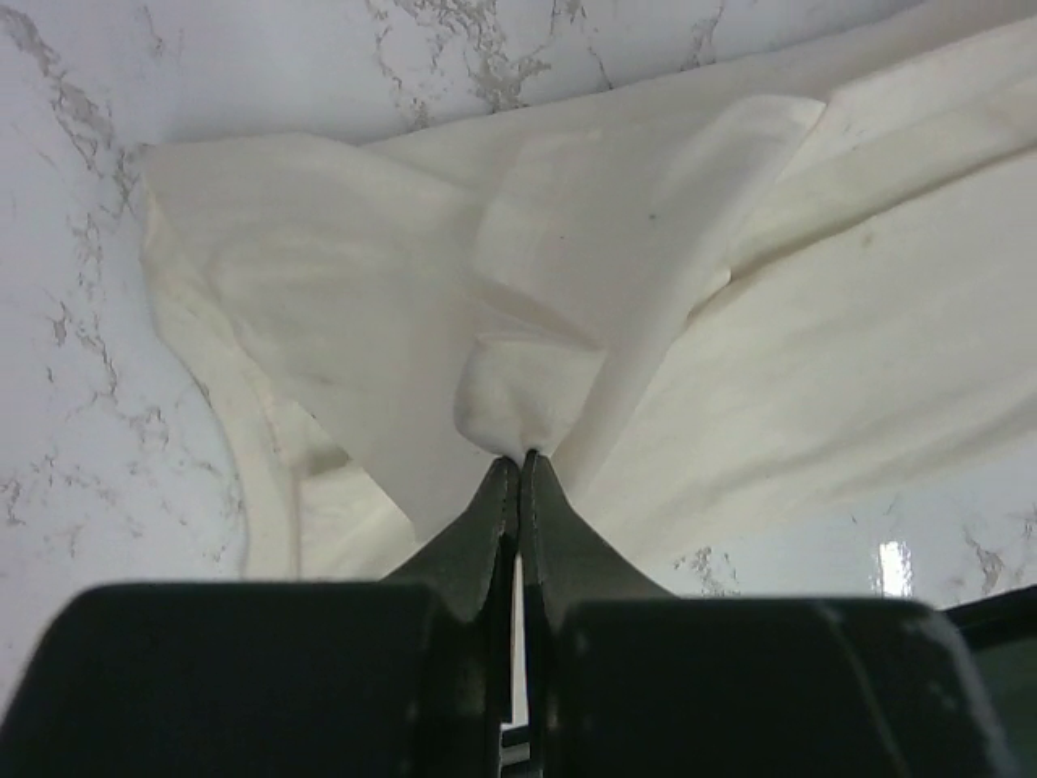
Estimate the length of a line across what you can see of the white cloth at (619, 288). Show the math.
True size: about 23.1 cm
Opposite edges: (583, 97), (669, 551)
Size in the image = sqrt((669 - 583)^2 + (551 - 97)^2) = 462 px
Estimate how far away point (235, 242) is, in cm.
27.2
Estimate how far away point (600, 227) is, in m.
0.263
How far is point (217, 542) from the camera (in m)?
0.316
